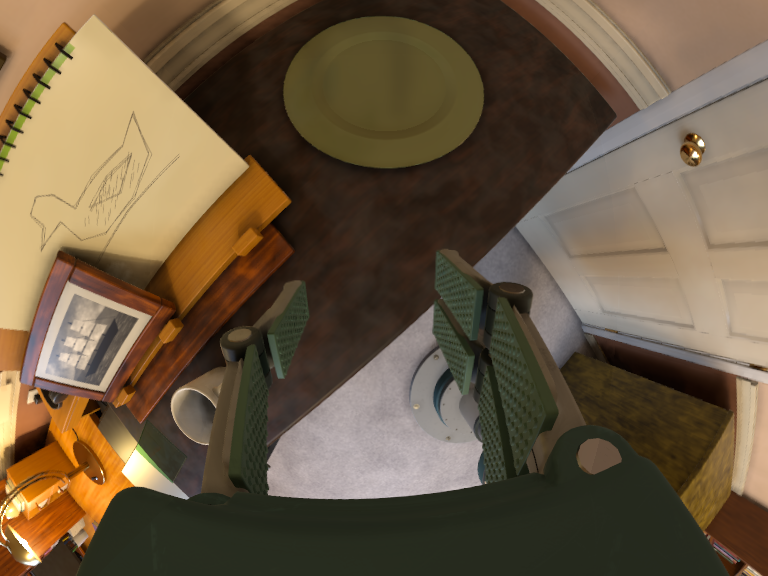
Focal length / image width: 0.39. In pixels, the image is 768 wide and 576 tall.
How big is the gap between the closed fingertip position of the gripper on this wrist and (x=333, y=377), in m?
0.244

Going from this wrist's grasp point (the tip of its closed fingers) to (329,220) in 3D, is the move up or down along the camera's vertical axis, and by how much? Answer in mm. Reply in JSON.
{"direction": "up", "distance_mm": 101}

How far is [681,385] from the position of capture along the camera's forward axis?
0.765 metres

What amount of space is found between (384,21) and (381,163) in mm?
279

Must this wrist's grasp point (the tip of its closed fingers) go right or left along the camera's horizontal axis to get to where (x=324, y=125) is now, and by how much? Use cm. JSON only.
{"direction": "left", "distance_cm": 7.4}

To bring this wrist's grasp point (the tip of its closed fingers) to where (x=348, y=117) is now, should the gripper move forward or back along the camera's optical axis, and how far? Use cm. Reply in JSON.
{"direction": "forward", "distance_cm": 19.1}

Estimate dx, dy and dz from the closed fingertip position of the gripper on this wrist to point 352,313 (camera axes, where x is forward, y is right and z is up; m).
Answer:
(0.208, -0.034, -0.020)

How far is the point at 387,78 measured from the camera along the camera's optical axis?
366mm

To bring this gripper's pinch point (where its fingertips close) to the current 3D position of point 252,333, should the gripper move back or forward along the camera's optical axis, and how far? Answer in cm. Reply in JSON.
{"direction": "back", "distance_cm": 5.3}

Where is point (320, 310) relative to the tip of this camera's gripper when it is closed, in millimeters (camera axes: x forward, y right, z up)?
(206, -76, -16)

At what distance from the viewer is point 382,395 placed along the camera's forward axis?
134.6 cm

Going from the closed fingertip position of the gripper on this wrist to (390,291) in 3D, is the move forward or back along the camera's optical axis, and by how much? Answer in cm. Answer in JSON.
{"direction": "forward", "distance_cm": 20.9}

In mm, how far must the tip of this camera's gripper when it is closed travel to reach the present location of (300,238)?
239

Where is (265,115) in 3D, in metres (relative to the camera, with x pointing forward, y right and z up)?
(0.365, -0.175, 0.255)

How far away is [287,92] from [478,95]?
28.2cm

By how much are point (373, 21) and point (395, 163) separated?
279 mm

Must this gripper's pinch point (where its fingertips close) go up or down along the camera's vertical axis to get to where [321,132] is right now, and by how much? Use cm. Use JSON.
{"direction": "up", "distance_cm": 22.4}

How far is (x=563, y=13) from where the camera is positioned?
33.9 cm

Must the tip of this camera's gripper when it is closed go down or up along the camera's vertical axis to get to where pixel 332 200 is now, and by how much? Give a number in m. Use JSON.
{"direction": "up", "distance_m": 0.128}

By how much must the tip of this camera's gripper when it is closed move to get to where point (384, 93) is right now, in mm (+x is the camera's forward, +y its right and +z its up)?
(192, 8, 294)
